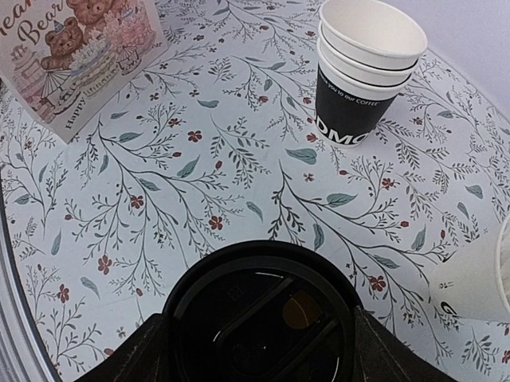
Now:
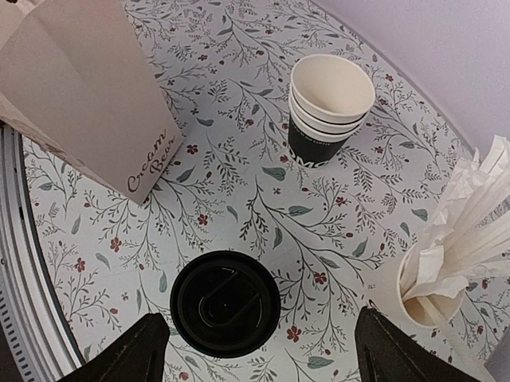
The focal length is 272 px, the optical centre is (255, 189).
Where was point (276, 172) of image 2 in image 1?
[304, 154]
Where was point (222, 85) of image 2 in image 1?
[225, 63]
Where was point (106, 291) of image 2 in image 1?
[97, 326]
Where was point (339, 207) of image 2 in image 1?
[387, 190]
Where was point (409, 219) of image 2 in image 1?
[465, 198]
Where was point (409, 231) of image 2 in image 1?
[468, 212]
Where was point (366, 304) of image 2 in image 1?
[435, 308]
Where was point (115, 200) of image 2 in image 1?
[101, 208]
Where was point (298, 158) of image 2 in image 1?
[331, 133]
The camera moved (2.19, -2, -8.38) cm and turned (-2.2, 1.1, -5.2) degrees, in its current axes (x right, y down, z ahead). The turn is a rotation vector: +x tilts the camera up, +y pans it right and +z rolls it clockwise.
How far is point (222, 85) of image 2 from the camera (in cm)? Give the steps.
Same point in image 1: (225, 63)
Lens distortion: too large to triangulate
Estimated depth: about 42.2 cm
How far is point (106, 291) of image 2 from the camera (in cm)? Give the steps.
Same point in image 1: (97, 326)
Lens distortion: too large to triangulate
Estimated depth: about 29.5 cm
